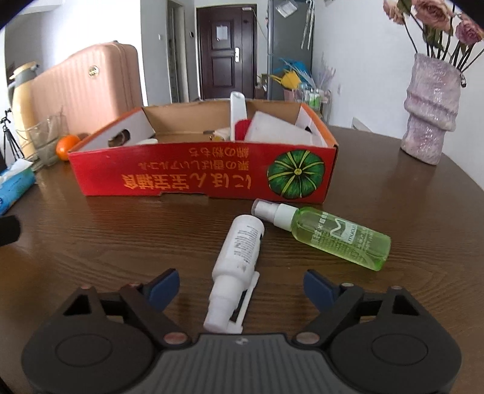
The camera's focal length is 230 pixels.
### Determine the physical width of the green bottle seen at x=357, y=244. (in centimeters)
3.1 centimeters

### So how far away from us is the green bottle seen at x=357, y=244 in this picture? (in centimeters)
16.4 centimeters

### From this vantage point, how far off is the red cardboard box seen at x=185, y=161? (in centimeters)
22.2 centimeters

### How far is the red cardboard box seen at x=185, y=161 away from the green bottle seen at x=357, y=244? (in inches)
7.1 inches

